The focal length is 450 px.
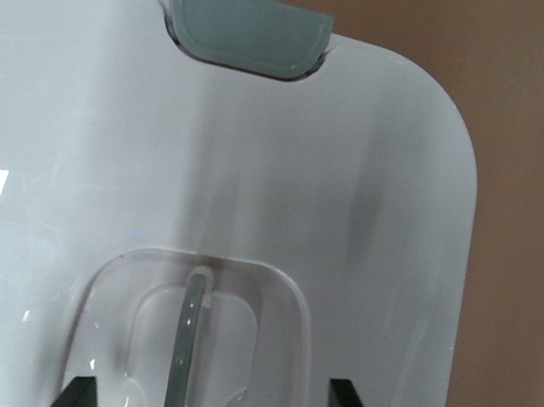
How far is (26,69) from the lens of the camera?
16.4 cm

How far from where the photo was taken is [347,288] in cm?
19.7

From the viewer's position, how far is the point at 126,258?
175mm

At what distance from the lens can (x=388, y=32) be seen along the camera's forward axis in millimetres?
372

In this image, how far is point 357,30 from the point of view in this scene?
36.4cm

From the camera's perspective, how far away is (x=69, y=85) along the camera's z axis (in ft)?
0.558

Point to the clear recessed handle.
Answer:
(182, 370)

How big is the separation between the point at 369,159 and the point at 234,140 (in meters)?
0.060

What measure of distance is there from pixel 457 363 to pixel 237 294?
0.929ft

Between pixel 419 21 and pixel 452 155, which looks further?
pixel 419 21

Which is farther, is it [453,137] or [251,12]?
[453,137]

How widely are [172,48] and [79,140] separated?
52 mm

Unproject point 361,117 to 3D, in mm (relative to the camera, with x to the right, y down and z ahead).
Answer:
(38, -37, 201)

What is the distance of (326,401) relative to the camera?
7.52 inches

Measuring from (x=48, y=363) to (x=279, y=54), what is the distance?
6.06 inches

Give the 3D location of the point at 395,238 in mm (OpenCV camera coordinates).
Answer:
(54, 16, 204)

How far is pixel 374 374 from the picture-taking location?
0.199m

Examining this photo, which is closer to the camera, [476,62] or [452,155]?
[452,155]
